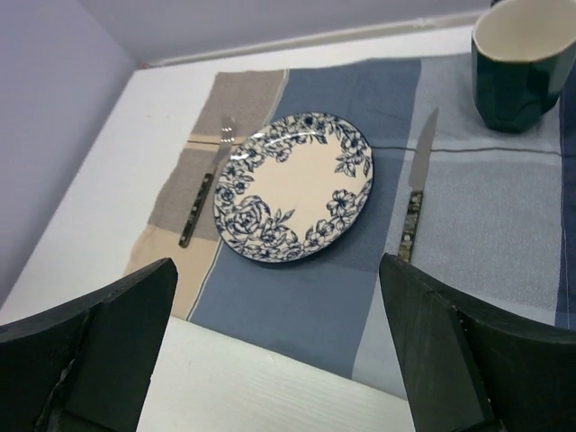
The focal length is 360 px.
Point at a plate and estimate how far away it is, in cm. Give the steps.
Location: (294, 184)
Opposite edges: (221, 234), (365, 141)
Size in the image = sqrt((365 - 221)^2 + (234 - 141)^2) = 171 px
True size: about 21.0 cm
Distance = focal length * true size / size in the image = 360 * 21.0 / 171 = 44.2 cm
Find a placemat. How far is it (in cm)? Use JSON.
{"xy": [497, 238], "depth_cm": 33.0}
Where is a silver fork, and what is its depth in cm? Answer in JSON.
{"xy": [229, 123], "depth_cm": 56.2}
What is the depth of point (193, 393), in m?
0.389
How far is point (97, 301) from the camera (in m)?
0.095
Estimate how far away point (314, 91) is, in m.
0.518
